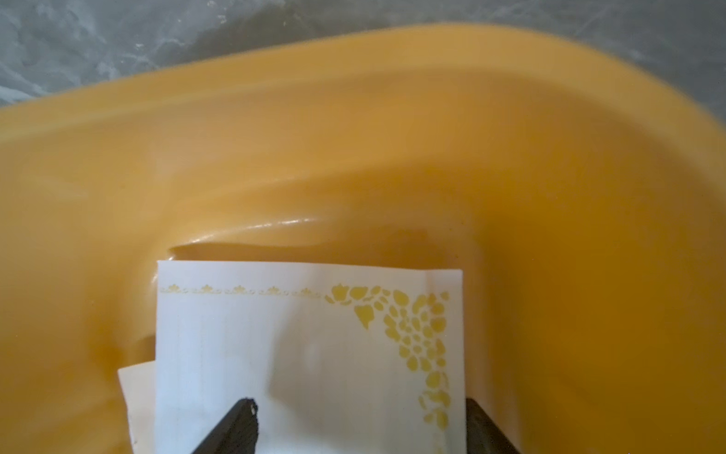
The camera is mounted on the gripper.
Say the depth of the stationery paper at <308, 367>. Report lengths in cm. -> 9.5 cm.
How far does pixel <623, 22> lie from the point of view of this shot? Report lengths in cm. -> 11.0 cm.
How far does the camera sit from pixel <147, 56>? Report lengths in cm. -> 12.8 cm.
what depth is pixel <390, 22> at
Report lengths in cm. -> 11.8 cm.
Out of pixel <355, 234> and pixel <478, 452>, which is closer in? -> Pixel <478, 452>.
